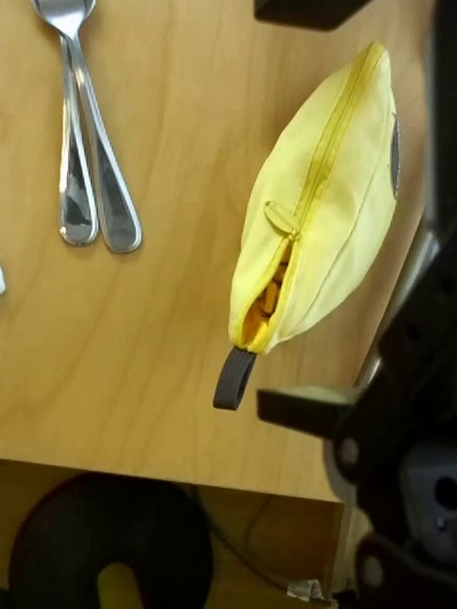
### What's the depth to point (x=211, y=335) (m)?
0.441 m

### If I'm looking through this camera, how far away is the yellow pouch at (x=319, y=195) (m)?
0.406 m

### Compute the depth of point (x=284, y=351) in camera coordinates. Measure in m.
0.448 m

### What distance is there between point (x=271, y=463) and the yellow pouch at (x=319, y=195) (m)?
0.178 m

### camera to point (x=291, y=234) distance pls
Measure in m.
0.397 m

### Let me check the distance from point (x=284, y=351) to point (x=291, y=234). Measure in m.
0.088 m

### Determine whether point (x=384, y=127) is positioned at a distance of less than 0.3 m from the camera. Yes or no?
no

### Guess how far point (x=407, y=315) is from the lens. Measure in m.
0.094 m

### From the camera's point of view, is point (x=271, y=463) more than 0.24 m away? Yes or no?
yes

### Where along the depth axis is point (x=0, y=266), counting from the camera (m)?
0.408 m

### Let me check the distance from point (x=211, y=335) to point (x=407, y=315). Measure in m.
0.350 m

